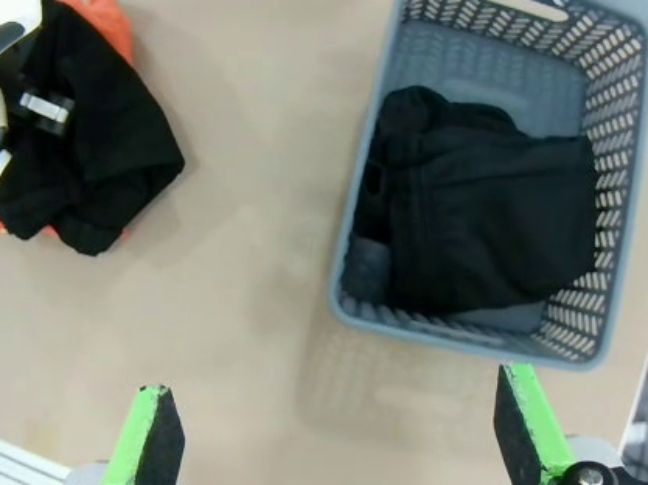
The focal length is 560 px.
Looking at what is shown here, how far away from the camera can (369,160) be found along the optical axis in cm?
41.6

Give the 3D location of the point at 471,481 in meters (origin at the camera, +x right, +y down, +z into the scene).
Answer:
(0.145, 0.239, 0.518)

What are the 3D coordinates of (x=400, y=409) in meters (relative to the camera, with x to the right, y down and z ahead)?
(0.071, 0.159, 0.520)

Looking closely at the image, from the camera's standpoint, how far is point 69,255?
523mm

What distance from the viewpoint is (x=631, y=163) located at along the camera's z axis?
40.3cm

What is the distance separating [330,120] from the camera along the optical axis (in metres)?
0.526

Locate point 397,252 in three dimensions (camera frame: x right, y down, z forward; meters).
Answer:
(0.056, 0.008, 0.431)

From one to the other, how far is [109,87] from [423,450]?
43.6 centimetres

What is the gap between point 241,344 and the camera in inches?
20.54

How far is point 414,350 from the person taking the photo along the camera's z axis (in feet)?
1.710

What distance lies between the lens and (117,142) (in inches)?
17.31

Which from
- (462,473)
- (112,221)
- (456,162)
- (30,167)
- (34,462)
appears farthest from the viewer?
(34,462)

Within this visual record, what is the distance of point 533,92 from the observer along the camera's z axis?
521 mm

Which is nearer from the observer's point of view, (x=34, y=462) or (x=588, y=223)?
(x=588, y=223)

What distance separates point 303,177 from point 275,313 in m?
0.128

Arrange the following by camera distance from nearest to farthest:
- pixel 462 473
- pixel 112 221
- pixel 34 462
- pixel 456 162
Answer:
1. pixel 456 162
2. pixel 112 221
3. pixel 462 473
4. pixel 34 462

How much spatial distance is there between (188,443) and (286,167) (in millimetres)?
284

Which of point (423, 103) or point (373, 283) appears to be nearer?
point (423, 103)

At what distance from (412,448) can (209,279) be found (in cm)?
25.3

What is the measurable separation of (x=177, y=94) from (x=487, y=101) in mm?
300

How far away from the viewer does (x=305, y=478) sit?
519mm

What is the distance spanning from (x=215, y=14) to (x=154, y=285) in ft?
0.891

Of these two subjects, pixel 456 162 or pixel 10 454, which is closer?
pixel 456 162
